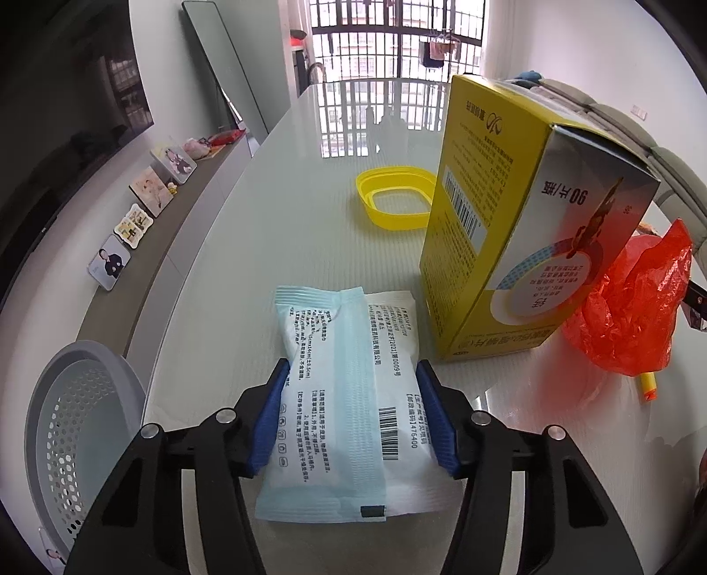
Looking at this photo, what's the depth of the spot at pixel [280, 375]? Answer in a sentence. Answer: The camera sees the spot at pixel [280, 375] at a depth of 101 millimetres.
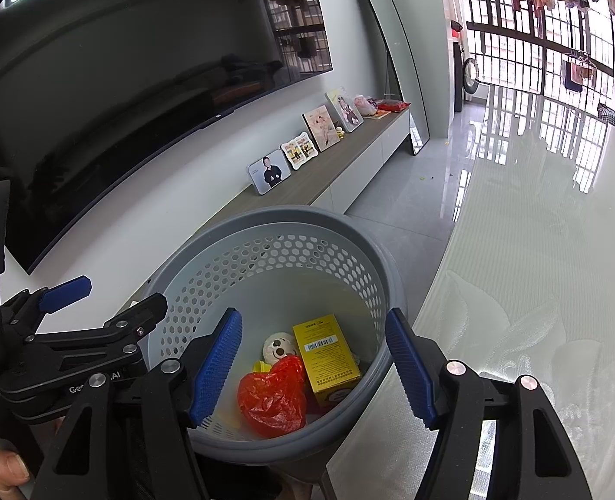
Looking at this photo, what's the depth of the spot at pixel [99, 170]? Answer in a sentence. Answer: The camera sees the spot at pixel [99, 170] at a depth of 499 millimetres.
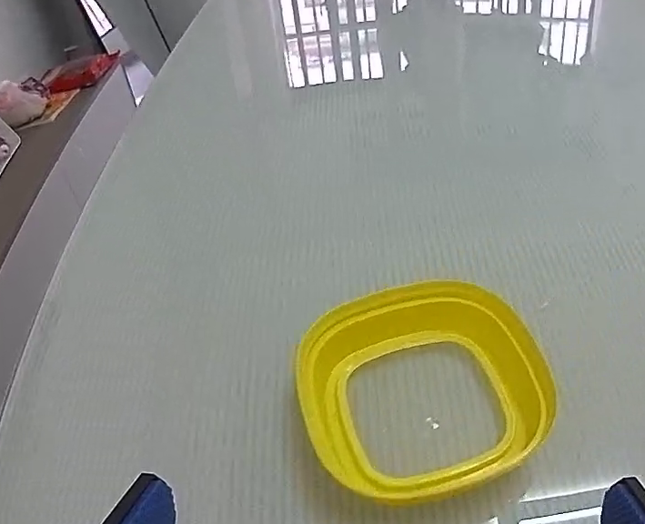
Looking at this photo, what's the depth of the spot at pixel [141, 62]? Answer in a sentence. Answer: The camera sees the spot at pixel [141, 62] at a depth of 1797 millimetres.
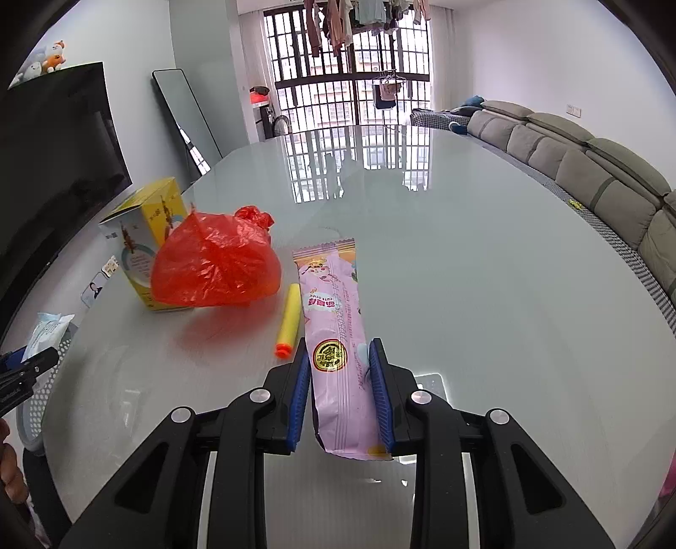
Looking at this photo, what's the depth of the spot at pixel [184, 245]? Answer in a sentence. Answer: The camera sees the spot at pixel [184, 245] at a depth of 152 millimetres.
